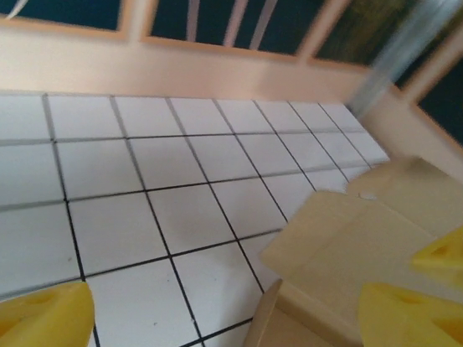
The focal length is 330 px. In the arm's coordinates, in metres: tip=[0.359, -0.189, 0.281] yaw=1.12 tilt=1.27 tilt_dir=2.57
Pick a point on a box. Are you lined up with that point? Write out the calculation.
Box: pixel (348, 240)
Going straight down, the gripper lands: below the image
Gap right in the image ≈ 0.158 m
Gap up in the image ≈ 0.124 m
Image right, in the arm's axes = (cos(yaw), sin(yaw)) = (cos(1.12), sin(1.12)) = (0.436, 0.900)
Image up, in the arm's axes = (-sin(yaw), cos(yaw)) = (-0.900, 0.436)
Move = gap right × image right + gap up × image up = 0.158 × (0.436, 0.900) + 0.124 × (-0.900, 0.436) = (-0.043, 0.196) m
Goal = tip + move = (0.359, -0.189) + (-0.043, 0.196) = (0.316, 0.007) m
Length of the move = √((-0.043)² + 0.196²) = 0.201 m
Lined up (within 0.02 m)? 0.201 ≥ 0.02, so no
